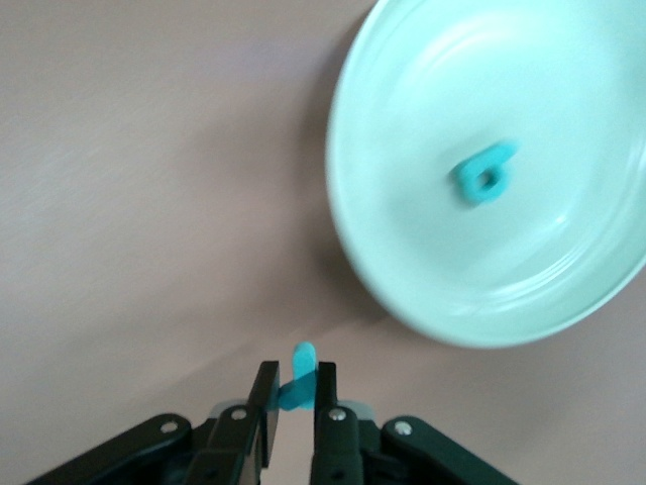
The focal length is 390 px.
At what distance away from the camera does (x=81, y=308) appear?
18.4 centimetres

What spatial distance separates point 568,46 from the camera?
0.648 ft

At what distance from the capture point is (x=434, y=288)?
0.210 m

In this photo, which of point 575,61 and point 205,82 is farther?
point 575,61

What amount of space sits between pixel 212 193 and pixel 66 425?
0.140m

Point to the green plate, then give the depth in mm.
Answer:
[404, 263], 202 mm

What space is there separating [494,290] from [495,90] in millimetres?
107

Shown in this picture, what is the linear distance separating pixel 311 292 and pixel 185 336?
6.8 centimetres

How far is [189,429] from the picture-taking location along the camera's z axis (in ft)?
0.365

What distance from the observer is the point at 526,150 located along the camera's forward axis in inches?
8.16

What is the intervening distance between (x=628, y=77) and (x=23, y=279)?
1.035 feet

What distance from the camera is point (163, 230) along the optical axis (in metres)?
0.183

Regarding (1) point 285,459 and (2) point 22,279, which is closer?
(2) point 22,279

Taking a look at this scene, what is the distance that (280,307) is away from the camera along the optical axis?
0.204m

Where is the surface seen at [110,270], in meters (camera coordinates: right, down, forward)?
(-0.101, 0.012, 0.182)

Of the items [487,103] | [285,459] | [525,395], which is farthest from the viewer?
[525,395]

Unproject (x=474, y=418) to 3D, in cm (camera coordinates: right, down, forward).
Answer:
(9.6, 11.2, 24.9)

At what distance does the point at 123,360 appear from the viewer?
0.636 ft
